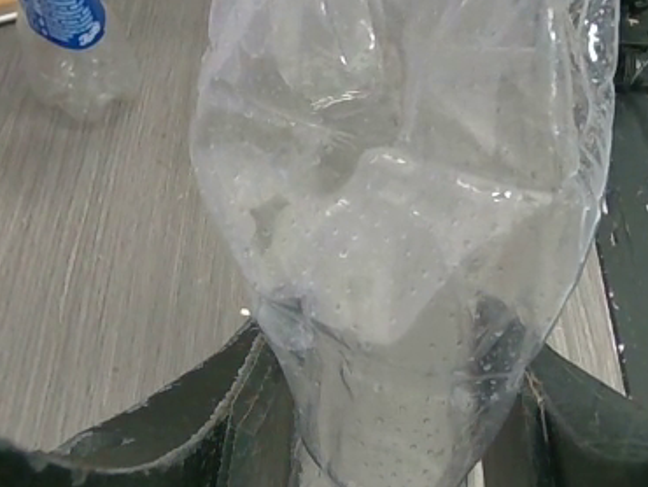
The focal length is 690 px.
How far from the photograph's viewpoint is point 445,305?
0.286 feet

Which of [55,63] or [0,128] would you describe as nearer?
[55,63]

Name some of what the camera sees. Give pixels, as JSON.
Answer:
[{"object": "clear bottle", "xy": [405, 155]}]

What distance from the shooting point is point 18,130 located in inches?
16.47

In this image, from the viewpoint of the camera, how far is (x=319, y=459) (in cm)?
10.3

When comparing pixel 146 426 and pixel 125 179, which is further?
pixel 125 179

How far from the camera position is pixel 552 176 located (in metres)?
0.084

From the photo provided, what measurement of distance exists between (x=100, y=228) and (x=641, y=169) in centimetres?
31.4

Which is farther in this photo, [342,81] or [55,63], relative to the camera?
[55,63]

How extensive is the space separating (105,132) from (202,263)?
0.110 metres

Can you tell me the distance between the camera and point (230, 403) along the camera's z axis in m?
0.090

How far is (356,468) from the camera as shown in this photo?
9.9cm

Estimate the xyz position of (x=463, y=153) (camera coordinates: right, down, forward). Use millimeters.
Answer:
(18, -11, 86)

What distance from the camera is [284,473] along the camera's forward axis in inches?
4.29

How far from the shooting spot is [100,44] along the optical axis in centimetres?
37.4

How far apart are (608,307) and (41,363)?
0.285 meters

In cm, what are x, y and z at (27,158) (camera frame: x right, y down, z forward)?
(-16.6, -4.8, 40.7)
